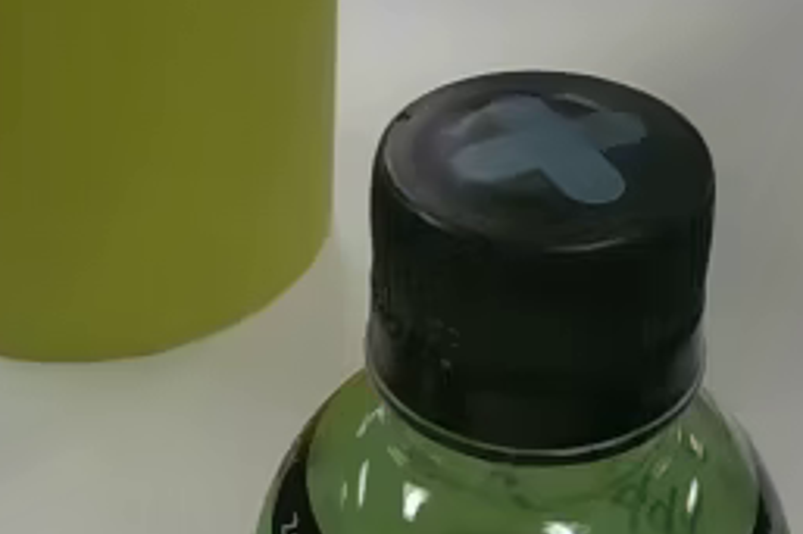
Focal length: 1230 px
For the cap at column 520, row 263, the width is 0.028m.
The depth of the cap at column 520, row 263 is 0.098m.
